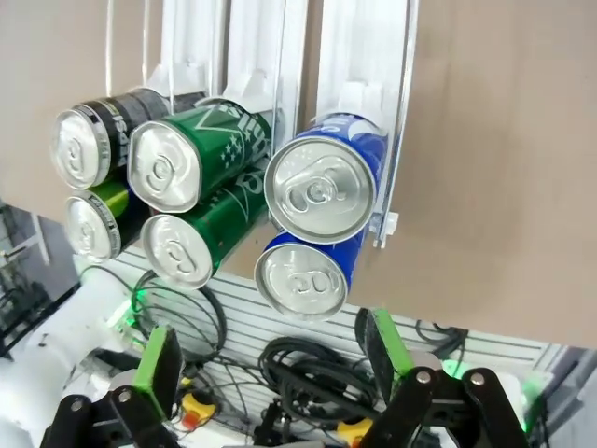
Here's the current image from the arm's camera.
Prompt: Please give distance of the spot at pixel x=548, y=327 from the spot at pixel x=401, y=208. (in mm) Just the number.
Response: 226

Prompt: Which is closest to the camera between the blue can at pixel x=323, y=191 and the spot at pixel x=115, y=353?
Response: blue can at pixel x=323, y=191

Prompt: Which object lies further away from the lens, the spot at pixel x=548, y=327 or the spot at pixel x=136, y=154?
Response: spot at pixel x=548, y=327

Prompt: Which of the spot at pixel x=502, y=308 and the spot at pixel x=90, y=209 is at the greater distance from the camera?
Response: spot at pixel x=502, y=308

